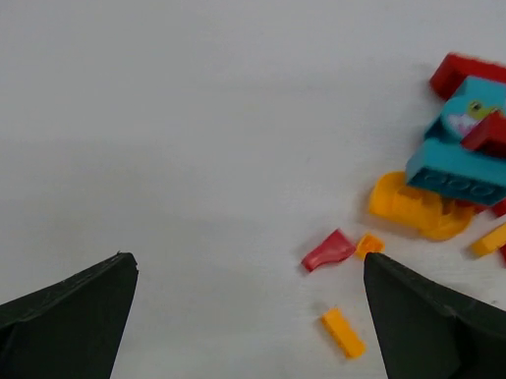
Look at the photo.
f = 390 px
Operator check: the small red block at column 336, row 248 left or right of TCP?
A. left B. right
B
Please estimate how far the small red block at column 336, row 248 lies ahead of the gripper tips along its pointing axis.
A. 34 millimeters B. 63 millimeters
B
